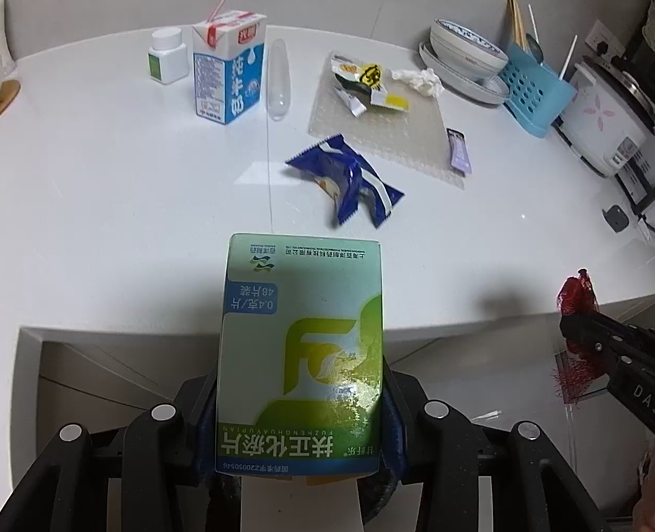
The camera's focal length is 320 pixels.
Tell me the distance from the camera to the spot at <530, 221>. Report lengths in mm. Digits only.
=> 344
Going by depth from the camera, is the spot at <231, 76> the nearer one relative to the spot at <129, 398>? True or false?
=> True
Relative to the camera, is the spot at <48, 433> nearer than the spot at <495, 69>? True or false?
=> True
How far is the spot at <144, 439> from me, looking through this camera (mm)? Digits only.
=> 58
In this picture, how far from the camera is the spot at <331, 5> (mm)? Digits only.
=> 439
